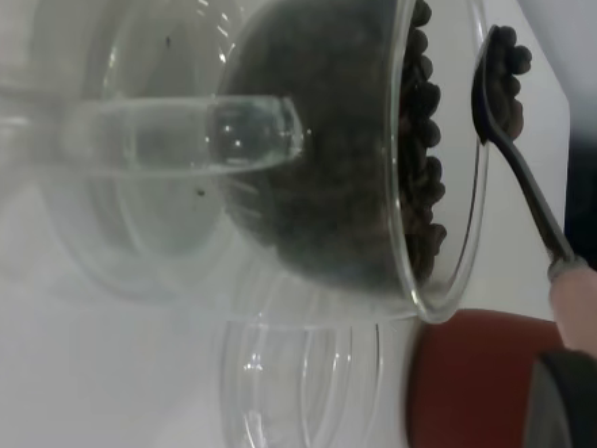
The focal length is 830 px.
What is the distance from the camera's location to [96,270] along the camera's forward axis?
20.7cm

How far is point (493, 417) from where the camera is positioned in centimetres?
40.5

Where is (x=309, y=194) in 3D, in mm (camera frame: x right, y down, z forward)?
(2, -7, 181)

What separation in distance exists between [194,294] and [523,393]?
0.714 feet

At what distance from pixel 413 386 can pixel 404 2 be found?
0.965 ft

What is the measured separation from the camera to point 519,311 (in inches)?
29.49

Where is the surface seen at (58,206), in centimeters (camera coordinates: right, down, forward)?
(-5.6, -0.4, 19.3)

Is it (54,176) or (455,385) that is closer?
(54,176)

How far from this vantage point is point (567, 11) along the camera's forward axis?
761 millimetres

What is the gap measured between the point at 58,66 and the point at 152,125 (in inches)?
0.96

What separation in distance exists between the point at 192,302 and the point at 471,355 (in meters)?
0.21

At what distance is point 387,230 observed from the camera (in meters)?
0.18

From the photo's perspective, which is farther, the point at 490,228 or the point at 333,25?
the point at 490,228

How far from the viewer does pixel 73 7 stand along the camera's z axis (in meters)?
0.19

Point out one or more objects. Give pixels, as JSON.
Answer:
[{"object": "loaded spoon", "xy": [529, 192]}]

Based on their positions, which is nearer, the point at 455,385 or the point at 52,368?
the point at 52,368

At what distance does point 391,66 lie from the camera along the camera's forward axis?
16.8 cm

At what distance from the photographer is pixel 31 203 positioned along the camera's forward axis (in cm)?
18.6
